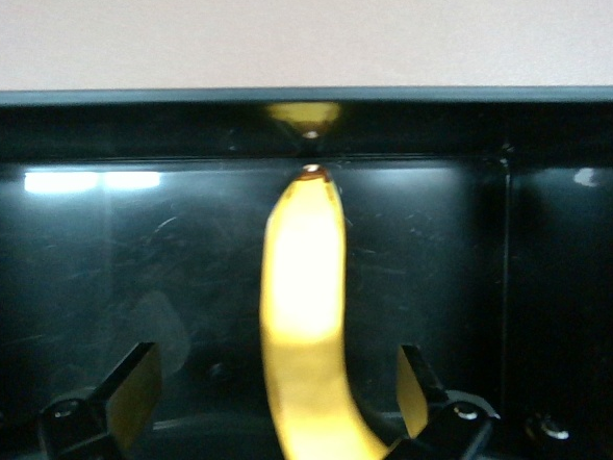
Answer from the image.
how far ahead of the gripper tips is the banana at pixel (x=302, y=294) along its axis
roughly 7 millimeters
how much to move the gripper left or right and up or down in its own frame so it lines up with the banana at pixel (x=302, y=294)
right by 10 millimeters and up by 29 millimeters
